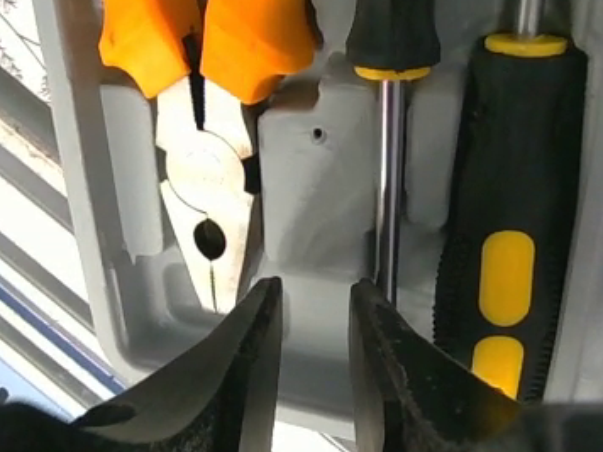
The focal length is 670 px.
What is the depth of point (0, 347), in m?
0.23
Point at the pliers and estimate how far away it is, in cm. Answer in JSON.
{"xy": [212, 65], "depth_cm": 13.3}
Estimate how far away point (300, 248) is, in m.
0.15
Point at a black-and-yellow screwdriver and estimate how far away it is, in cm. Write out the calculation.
Pixel: (520, 129)
Edges: (466, 88), (584, 105)
Size in pixels = sqrt((584 - 466)^2 + (105 - 88)^2) = 119 px
Actual size ≈ 2.1 cm
Distance = focal length * actual size / size in pixels = 670 * 2.1 / 119 = 11.8 cm
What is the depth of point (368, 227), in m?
0.14
